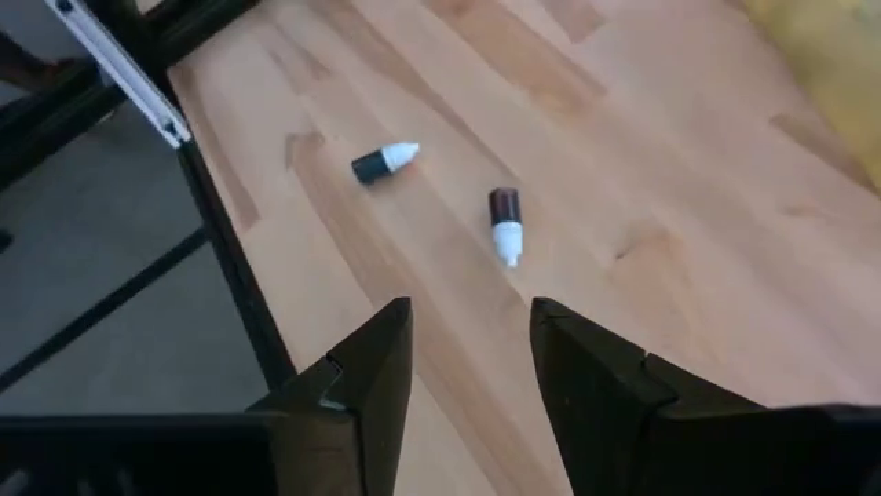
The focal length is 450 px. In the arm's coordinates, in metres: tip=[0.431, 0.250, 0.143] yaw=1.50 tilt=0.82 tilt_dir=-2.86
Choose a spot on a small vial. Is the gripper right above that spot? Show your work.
Small vial: at (503, 197)
Where the gripper would land: (555, 380)
Gap right in the image ~ -0.018 m
Gap up in the image ~ 0.105 m
Image right, in the arm's axes = (cos(yaw), sin(yaw)) = (cos(1.50), sin(1.50)) = (0.071, 0.997)
Image up, in the arm's axes = (-sin(yaw), cos(yaw)) = (-0.997, 0.071)
Move = gap right * image right + gap up * image up = -0.018 * (0.071, 0.997) + 0.105 * (-0.997, 0.071) = (-0.106, -0.010) m
Goal = tip + move = (0.431, 0.250) + (-0.106, -0.010) = (0.325, 0.240) m
Length of the move = sqrt((-0.106)**2 + (-0.010)**2) = 0.106 m
Lined up (within 0.02 m)? 0.106 >= 0.02, so no
